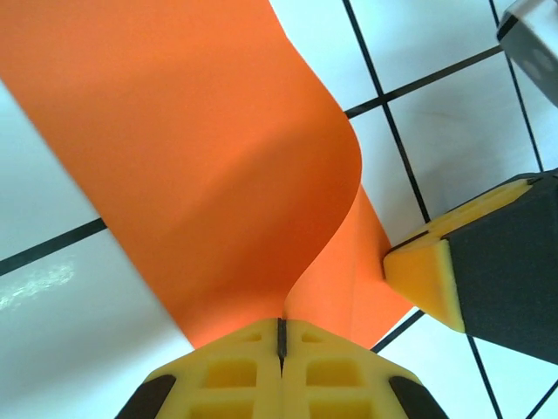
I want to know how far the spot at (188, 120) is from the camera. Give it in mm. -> 123
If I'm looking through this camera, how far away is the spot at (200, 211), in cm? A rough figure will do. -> 12
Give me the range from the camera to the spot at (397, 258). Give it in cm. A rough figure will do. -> 15
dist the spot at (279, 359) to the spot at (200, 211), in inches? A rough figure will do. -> 3
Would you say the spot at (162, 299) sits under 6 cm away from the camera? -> no
